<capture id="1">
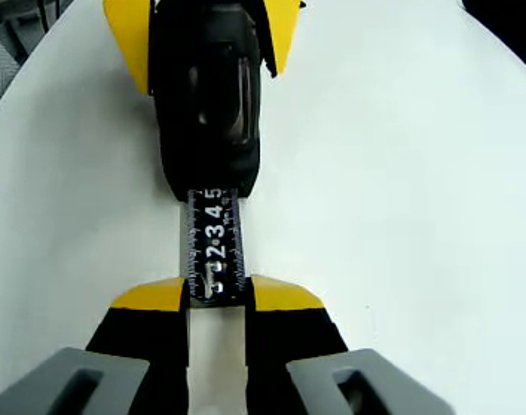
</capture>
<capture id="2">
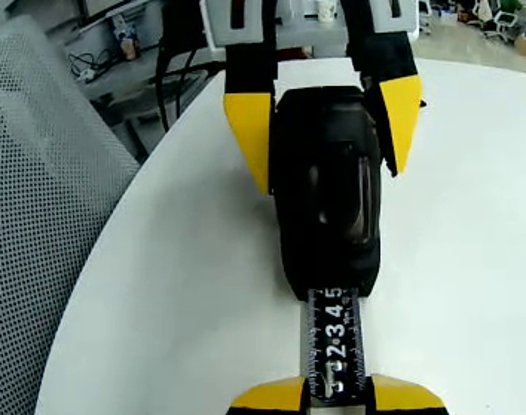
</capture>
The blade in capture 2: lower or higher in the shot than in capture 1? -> Lower
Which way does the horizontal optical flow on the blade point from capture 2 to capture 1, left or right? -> Left
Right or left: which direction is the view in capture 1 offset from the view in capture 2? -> Right
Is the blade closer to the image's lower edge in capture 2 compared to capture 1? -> Yes
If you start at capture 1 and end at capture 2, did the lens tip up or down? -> Up
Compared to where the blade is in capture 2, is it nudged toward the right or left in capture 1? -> Left
